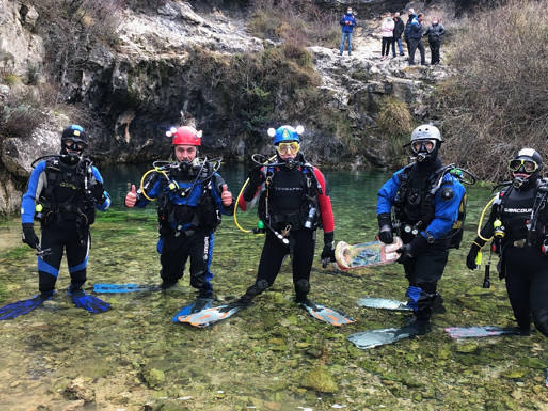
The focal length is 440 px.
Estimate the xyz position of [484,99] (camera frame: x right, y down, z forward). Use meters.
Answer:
(9.00, -4.53, 18.45)

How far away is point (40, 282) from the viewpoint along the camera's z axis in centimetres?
519

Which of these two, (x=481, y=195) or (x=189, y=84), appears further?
(x=189, y=84)

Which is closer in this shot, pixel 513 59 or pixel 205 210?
pixel 205 210

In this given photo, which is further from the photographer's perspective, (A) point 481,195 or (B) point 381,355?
(A) point 481,195

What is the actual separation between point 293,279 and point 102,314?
2202mm

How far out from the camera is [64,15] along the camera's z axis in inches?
676

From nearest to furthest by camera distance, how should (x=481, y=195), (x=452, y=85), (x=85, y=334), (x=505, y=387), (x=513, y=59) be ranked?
1. (x=505, y=387)
2. (x=85, y=334)
3. (x=481, y=195)
4. (x=513, y=59)
5. (x=452, y=85)

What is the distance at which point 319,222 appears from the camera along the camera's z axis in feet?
16.4

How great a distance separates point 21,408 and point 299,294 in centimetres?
302

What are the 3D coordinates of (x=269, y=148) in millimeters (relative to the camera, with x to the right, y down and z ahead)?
(-252, -3113, 24041)

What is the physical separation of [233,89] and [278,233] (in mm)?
18726

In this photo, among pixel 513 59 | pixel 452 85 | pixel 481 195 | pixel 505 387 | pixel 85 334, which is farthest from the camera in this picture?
pixel 452 85

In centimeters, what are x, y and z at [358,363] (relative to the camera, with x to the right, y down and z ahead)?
(78, 145, 400)

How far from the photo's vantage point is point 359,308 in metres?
5.37

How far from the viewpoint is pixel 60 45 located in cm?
1691

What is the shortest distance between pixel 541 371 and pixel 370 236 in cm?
547

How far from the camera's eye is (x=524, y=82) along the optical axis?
56.6ft

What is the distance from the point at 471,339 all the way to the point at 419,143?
2099 mm

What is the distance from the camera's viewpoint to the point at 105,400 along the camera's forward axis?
3.35 m

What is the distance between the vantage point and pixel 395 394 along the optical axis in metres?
3.51

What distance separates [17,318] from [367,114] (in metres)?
20.7

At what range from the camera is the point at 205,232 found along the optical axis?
524 centimetres
